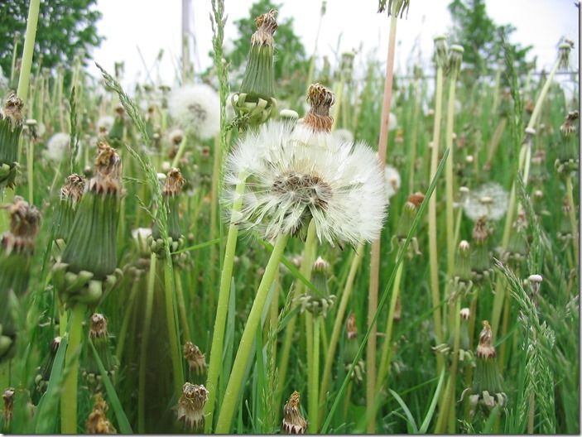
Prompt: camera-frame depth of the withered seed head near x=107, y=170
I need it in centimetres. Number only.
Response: 21.6

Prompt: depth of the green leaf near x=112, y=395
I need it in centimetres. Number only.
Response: 26.1

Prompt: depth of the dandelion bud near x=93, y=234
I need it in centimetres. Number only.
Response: 21.6

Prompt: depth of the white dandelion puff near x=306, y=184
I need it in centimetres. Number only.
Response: 25.0

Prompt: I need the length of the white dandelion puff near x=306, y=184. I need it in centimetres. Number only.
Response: 4.8

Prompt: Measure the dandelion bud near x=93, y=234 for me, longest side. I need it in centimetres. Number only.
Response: 3.9

